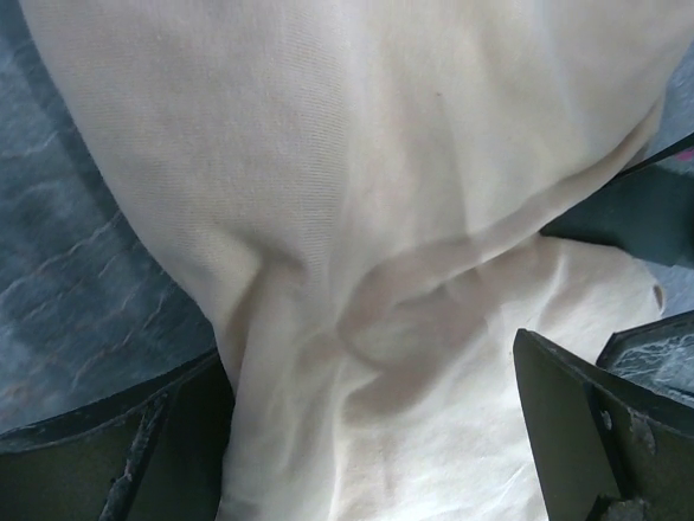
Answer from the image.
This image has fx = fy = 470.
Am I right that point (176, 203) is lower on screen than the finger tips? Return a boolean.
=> False.
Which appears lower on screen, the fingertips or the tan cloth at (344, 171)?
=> The fingertips.
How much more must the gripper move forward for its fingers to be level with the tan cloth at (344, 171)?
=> Approximately 0.7in.
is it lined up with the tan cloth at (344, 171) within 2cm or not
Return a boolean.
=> False
